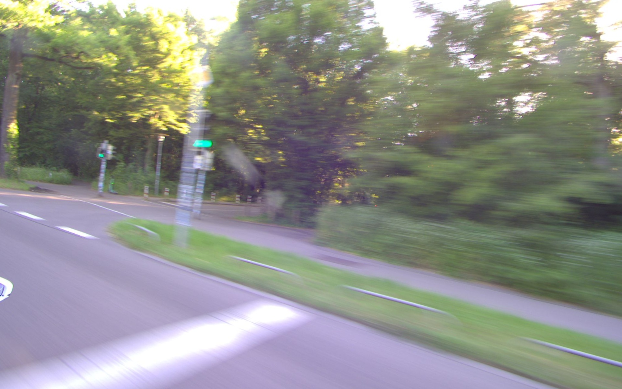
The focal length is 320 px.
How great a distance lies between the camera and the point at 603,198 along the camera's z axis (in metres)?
8.10

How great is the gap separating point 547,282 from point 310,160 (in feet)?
38.1

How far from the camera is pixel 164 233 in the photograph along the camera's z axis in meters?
8.50

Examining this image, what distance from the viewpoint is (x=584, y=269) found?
6970 mm

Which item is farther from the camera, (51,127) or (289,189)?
(51,127)

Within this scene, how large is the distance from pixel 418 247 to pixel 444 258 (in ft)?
2.67

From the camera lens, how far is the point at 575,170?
10141 mm

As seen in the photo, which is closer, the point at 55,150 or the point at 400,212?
the point at 400,212

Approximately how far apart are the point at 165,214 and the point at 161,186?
10479mm

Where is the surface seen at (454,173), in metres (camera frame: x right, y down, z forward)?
(3.91, -0.77, 8.78)

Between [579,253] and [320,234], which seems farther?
[320,234]

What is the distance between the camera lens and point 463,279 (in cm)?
779

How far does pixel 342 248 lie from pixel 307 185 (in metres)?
7.02

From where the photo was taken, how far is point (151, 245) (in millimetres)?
7452

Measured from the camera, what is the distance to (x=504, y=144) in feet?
28.5

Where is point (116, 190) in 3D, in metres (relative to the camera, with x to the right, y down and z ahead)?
(-13.19, -0.82, 21.55)

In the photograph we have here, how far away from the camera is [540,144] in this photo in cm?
834

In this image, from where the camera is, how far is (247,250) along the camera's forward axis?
7.68 metres

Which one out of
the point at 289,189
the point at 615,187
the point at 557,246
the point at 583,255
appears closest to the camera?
the point at 583,255

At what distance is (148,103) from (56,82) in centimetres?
1521

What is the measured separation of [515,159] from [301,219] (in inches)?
407

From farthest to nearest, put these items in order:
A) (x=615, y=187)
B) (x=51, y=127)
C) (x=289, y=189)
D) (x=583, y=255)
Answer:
(x=51, y=127) → (x=289, y=189) → (x=615, y=187) → (x=583, y=255)

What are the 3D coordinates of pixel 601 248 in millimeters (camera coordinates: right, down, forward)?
(6097, 911, 6745)
